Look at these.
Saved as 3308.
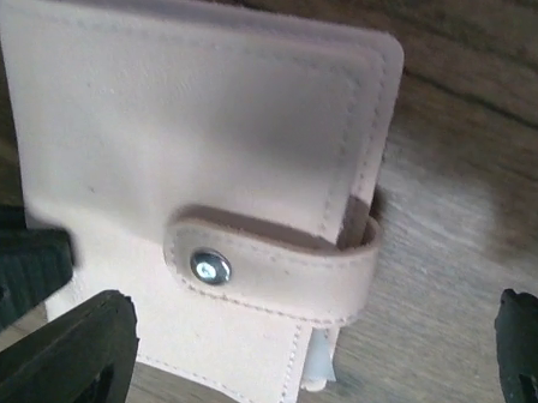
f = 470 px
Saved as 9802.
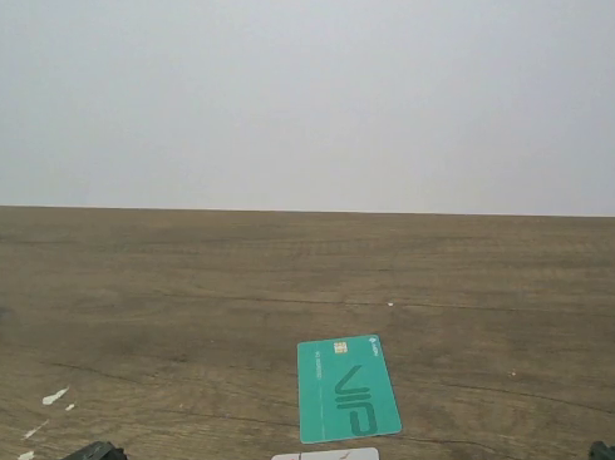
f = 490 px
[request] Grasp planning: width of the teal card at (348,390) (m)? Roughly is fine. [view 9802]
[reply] The teal card at (348,390) is roughly 0.06 m across.
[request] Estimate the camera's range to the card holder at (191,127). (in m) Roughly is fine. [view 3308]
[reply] The card holder at (191,127) sits 0.09 m from the camera.
